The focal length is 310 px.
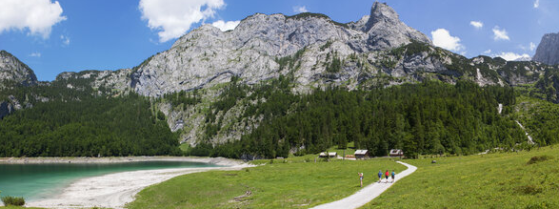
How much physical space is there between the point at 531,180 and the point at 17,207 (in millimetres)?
52390

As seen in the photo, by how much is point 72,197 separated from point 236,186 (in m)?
46.2

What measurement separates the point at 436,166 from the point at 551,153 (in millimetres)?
19405

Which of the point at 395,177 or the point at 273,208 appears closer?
the point at 273,208

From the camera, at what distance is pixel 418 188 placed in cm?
3699

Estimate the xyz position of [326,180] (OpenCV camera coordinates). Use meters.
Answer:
(9.49, 15.49, 64.11)

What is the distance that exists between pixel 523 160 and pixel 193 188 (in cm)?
5701

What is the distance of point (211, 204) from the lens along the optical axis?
174 feet

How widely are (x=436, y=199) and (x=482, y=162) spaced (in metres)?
40.3

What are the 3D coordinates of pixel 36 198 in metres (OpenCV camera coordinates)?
(-60.50, 23.37, 78.11)

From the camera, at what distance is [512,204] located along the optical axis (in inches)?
796

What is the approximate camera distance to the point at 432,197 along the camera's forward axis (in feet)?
94.1

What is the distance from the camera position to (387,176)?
5275 centimetres

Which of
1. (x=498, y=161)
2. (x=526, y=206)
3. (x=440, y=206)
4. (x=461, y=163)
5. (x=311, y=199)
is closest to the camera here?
(x=526, y=206)

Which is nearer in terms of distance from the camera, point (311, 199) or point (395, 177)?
point (311, 199)

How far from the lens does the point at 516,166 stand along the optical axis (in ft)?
121

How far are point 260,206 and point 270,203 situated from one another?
157cm

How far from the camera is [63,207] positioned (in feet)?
186

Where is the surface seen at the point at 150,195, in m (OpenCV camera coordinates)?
(-27.00, 18.88, 65.80)

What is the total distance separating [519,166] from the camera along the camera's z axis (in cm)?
3605

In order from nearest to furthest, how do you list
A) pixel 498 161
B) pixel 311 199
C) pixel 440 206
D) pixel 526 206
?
pixel 526 206 < pixel 440 206 < pixel 311 199 < pixel 498 161

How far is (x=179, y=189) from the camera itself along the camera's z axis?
220 ft

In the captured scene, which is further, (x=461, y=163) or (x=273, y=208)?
(x=461, y=163)
